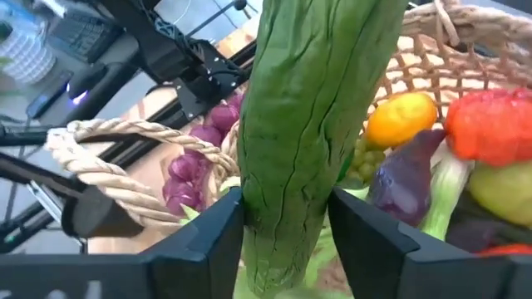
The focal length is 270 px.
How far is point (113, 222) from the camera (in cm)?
42.7
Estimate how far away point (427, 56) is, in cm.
26.7
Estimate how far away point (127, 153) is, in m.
0.584
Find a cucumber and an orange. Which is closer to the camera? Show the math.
Cucumber: at (327, 40), depth ≈ 6.3 cm
Orange: at (403, 116), depth ≈ 28.1 cm
Compare the depths: 6.3 < 28.1
Closer: cucumber
